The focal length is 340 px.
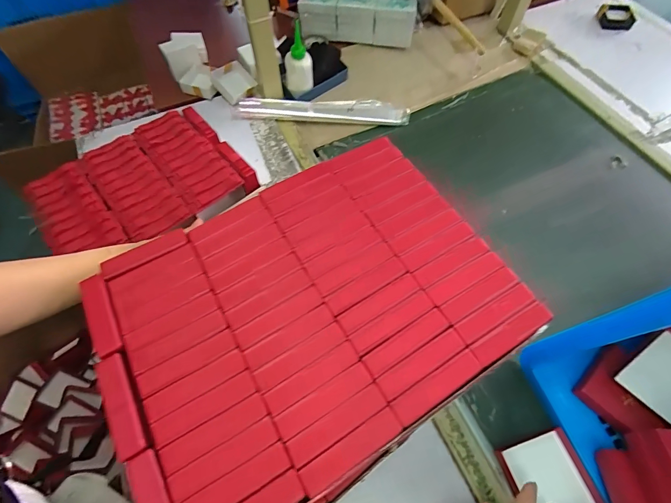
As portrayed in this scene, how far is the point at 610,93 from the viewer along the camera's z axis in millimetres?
761

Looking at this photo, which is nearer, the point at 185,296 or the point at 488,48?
the point at 185,296

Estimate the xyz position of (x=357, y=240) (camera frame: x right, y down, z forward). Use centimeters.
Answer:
(2.5, -1.2, 37.1)

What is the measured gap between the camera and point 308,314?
13.12 inches

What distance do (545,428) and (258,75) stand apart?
2.769ft

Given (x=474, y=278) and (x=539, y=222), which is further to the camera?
(x=539, y=222)

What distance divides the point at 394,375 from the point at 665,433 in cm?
32.6

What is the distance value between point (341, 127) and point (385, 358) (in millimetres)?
558

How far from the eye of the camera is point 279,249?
36.8 cm

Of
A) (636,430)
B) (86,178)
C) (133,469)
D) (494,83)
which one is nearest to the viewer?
(133,469)

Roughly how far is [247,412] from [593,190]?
28.14 inches

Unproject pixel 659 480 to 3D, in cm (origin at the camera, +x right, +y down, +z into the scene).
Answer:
(34.5, 24.4, 35.9)

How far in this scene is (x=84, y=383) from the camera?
2.927 ft

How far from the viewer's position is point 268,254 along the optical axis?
36.6 cm

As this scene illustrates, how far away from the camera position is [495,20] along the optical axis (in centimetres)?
88.2

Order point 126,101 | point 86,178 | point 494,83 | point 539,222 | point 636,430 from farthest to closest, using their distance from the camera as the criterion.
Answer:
point 126,101, point 494,83, point 539,222, point 86,178, point 636,430

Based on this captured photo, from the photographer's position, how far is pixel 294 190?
0.406 metres

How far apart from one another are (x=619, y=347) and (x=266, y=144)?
0.671 m

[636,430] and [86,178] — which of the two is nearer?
[636,430]

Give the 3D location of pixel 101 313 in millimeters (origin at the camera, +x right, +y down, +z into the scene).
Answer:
(-235, 62, 338)

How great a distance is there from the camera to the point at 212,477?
0.271 metres

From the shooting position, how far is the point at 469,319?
0.326 m

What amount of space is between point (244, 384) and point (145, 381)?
9.1 centimetres
